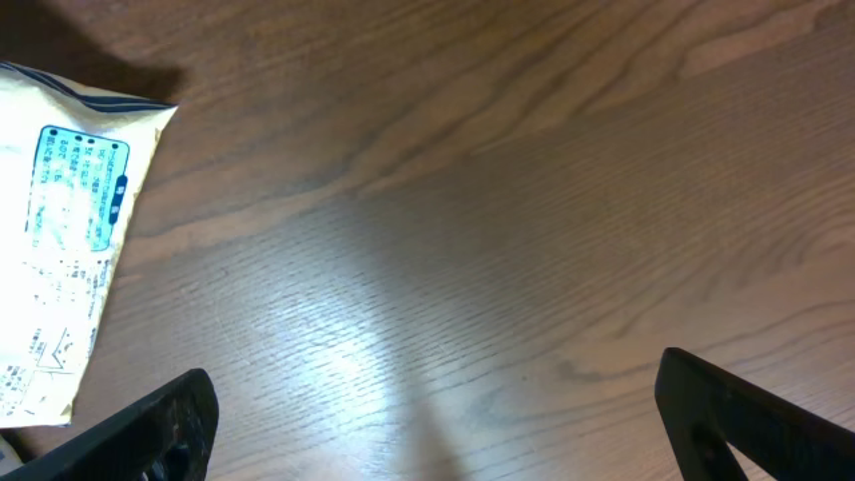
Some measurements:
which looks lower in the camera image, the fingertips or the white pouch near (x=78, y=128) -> the fingertips
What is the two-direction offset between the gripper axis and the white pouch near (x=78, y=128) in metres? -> 0.158 left / 0.036 up
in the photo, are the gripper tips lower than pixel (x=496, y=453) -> no
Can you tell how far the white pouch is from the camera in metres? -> 0.195
